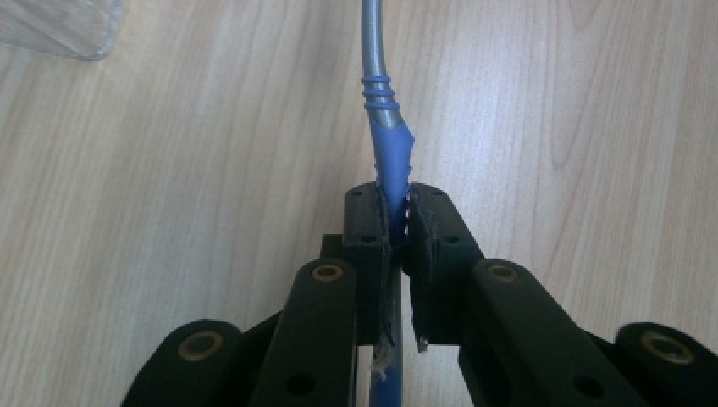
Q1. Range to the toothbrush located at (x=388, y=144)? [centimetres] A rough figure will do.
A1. Roughly 9 centimetres from the viewpoint.

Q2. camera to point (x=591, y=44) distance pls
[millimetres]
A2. 147 millimetres.

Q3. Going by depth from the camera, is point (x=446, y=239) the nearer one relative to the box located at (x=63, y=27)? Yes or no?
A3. yes

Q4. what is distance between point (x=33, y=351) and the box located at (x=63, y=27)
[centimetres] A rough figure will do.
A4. Straight line: 11 centimetres.

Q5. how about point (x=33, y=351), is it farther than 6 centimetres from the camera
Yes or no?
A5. yes

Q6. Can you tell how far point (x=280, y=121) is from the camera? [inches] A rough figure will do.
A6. Around 6 inches.

